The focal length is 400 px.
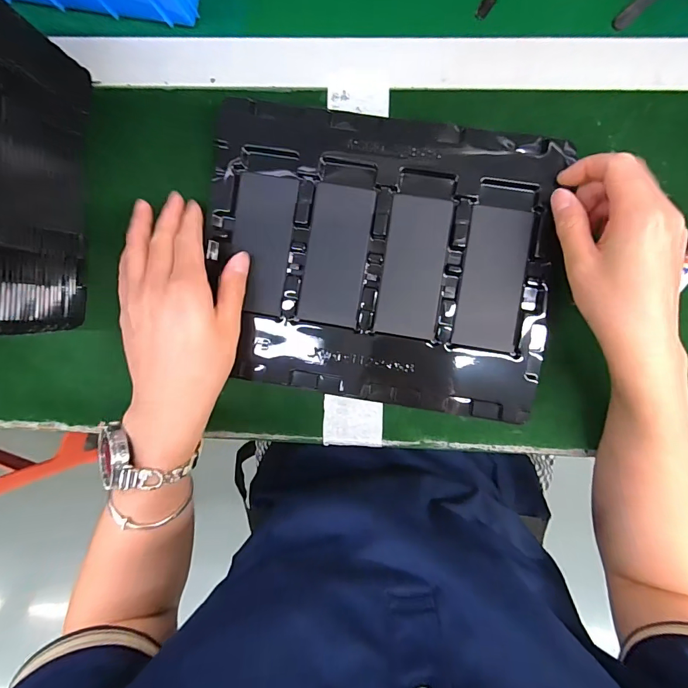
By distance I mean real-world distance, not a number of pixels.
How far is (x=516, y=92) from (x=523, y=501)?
365 mm

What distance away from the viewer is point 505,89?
306 millimetres

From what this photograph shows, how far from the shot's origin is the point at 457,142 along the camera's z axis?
0.947 feet

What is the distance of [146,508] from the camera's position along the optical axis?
31.3cm

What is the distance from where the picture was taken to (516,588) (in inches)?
8.81

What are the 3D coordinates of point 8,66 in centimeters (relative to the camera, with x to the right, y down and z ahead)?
(-22.0, -18.4, 26.0)

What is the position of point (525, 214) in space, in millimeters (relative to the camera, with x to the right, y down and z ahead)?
(140, -100, 293)

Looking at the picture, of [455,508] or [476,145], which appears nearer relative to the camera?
[476,145]

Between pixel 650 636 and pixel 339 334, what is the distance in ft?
0.94

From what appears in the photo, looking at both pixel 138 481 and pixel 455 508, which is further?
pixel 455 508

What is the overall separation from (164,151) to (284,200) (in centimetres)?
12.4

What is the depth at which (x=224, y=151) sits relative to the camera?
308 millimetres

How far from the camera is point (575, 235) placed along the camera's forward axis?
0.829ft

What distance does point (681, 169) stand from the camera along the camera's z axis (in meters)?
0.29

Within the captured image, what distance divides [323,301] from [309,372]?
0.06 meters

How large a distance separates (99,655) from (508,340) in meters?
0.34

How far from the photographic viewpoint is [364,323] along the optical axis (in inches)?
12.45

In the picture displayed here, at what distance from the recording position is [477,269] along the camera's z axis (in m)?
0.30

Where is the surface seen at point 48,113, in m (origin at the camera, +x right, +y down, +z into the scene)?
(-0.217, -0.171, 0.293)

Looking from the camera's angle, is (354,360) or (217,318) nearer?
(217,318)

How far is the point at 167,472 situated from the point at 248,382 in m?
0.09
